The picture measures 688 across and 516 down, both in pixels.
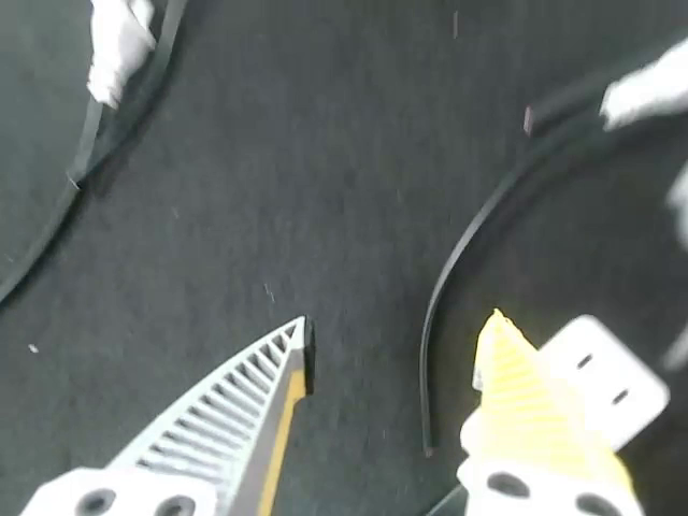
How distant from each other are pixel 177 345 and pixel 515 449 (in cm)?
13.3

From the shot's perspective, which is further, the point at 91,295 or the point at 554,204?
the point at 91,295

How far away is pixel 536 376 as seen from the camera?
0.336 ft

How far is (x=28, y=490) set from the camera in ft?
0.596

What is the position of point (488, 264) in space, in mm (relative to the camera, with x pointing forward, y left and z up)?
(168, -54, -4)

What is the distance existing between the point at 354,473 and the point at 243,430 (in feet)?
0.285

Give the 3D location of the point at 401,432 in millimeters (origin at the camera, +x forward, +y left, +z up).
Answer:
(160, -23, -59)

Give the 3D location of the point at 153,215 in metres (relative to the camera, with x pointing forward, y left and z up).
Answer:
(0.200, 0.073, 0.015)

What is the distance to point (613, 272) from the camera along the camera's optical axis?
160 mm

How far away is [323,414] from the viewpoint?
167mm

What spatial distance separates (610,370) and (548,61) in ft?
0.364

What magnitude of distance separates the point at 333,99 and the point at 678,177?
0.125 meters

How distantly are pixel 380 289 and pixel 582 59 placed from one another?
112 mm

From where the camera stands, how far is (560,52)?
7.13 inches

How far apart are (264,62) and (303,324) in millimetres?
134

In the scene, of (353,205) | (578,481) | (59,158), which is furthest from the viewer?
(59,158)

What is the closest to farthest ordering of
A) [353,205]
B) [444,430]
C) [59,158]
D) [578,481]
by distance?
[578,481] < [444,430] < [353,205] < [59,158]

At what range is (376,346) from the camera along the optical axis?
0.554 ft

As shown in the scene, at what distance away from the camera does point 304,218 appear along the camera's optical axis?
0.610 feet

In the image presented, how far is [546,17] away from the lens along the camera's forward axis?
0.186 metres

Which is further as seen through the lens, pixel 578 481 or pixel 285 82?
pixel 285 82

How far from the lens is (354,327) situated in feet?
0.565

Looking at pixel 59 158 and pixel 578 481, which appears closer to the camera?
pixel 578 481
